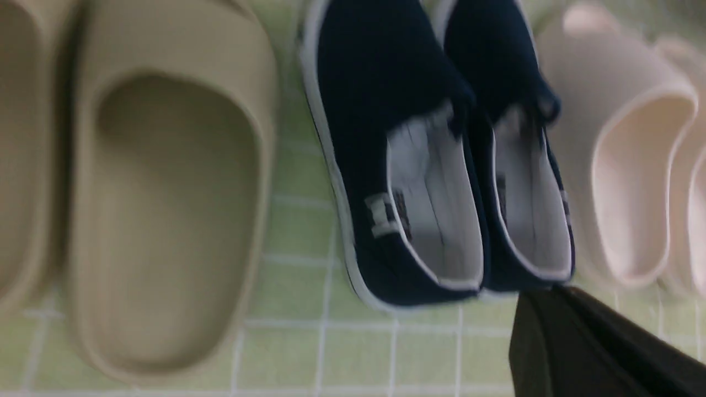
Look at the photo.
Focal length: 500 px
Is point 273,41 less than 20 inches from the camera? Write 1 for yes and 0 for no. 1
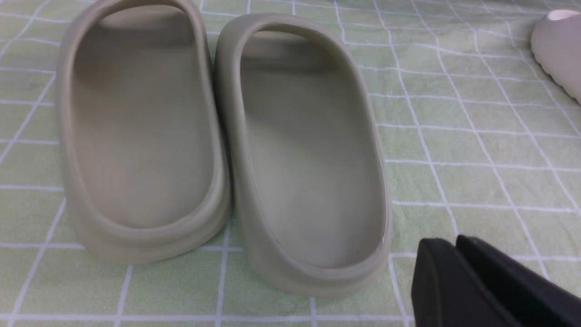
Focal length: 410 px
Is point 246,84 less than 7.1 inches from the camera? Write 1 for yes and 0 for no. 0
